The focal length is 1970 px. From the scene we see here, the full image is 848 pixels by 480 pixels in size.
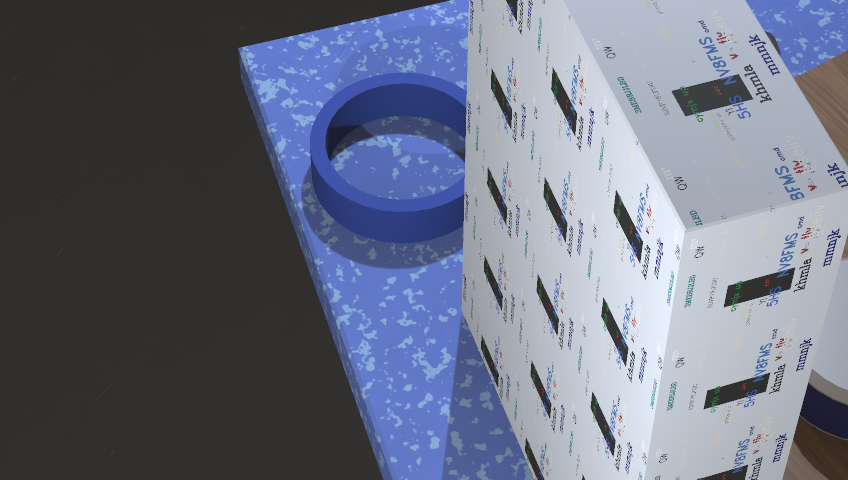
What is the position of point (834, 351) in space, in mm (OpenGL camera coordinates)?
(182, -49, -872)

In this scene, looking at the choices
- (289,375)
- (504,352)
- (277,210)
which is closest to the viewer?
(504,352)

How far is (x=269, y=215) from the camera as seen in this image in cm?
212.9

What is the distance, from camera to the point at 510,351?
853mm

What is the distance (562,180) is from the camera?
707mm

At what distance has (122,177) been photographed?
2163 mm

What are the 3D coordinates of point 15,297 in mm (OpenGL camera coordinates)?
(-427, -60, -2060)

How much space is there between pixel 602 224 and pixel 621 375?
0.059 m

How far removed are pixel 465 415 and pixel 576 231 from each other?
8.24 inches

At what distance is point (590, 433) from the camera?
0.758 m

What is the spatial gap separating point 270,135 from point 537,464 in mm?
245

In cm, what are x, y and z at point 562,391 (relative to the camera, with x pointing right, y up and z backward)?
(5.5, -6.0, -78.3)

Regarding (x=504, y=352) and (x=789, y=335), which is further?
(x=504, y=352)

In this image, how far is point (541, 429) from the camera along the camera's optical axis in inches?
32.83

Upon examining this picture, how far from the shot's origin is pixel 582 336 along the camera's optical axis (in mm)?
733

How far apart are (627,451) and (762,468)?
0.053 m

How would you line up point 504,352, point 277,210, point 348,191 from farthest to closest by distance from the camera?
point 277,210 → point 348,191 → point 504,352

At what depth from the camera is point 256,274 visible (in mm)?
2079

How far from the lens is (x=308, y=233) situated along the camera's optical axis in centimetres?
96.1

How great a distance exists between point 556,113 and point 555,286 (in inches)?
3.42

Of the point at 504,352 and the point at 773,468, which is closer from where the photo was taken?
the point at 773,468

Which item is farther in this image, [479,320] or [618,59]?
[479,320]

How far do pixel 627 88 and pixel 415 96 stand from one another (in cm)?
37.6
